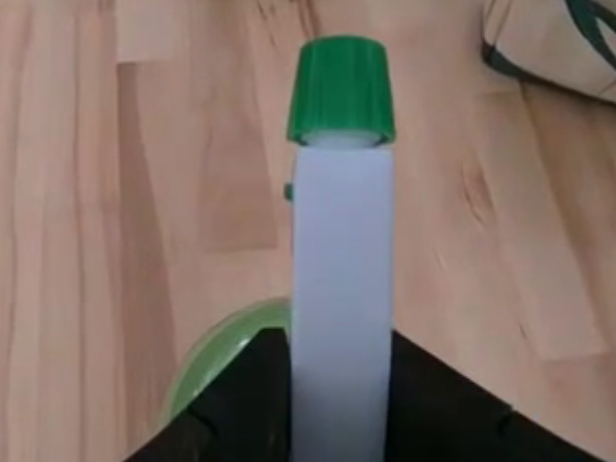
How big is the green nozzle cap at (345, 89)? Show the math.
Actual size ≈ 1.3 cm
Edge pixels: (296, 89), (389, 89)
Apparent size = 389 - 296 = 93 px
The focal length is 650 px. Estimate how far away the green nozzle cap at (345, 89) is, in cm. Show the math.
Depth = focal length * actual size / apparent size = 650 * 1.3 / 93 = 9.1 cm
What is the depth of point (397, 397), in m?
0.083
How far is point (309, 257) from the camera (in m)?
0.089
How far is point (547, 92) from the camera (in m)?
0.452
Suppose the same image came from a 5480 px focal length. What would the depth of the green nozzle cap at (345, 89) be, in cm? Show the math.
Depth = focal length * actual size / apparent size = 5480 * 1.3 / 93 = 76.6 cm
